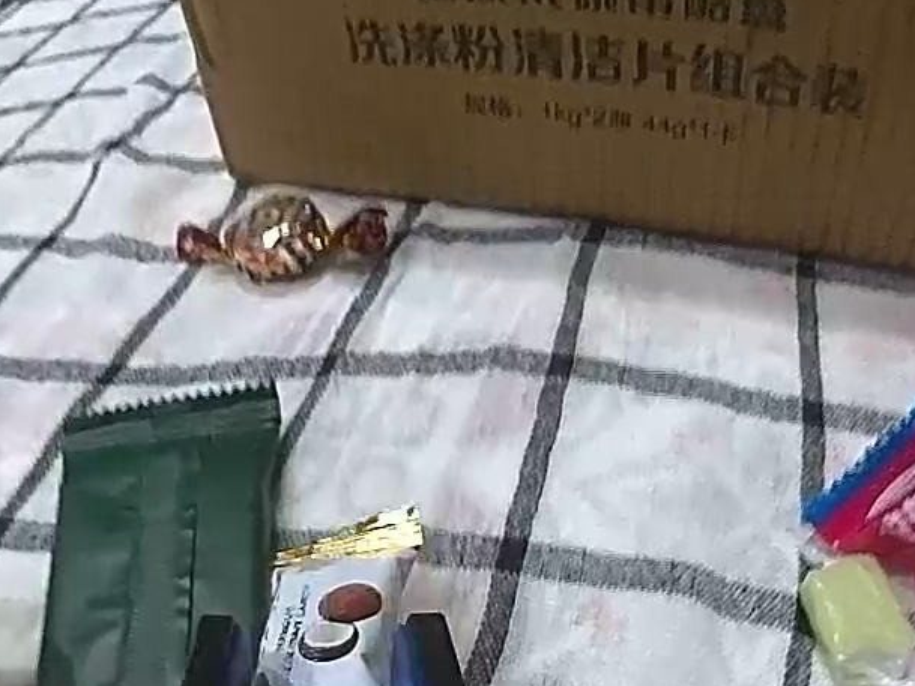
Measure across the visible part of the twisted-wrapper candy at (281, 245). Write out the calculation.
Physical size ≈ 2.6 cm
Edges: (277, 189), (285, 283)
Apparent size = sqrt((285 - 277)^2 + (283 - 189)^2) = 94 px
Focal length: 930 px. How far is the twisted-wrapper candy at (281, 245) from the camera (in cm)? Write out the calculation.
Distance = focal length * physical size / apparent size = 930 * 2.6 / 94 = 25.7 cm
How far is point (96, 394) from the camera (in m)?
0.235
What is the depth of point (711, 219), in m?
0.228
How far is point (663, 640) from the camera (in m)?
0.159
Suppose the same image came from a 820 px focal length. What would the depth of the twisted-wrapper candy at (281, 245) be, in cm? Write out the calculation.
Distance = focal length * physical size / apparent size = 820 * 2.6 / 94 = 22.7 cm
